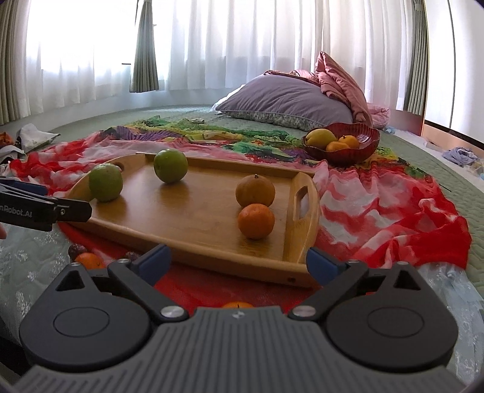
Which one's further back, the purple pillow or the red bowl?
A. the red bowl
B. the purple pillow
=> B
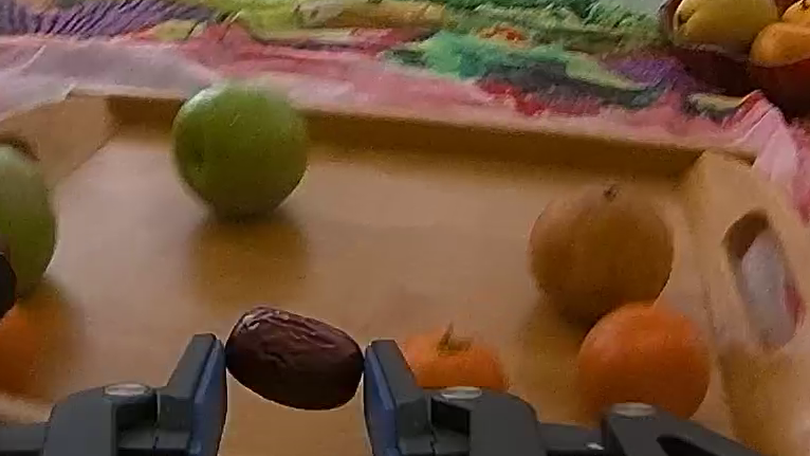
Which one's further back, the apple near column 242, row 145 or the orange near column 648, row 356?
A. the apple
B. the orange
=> A
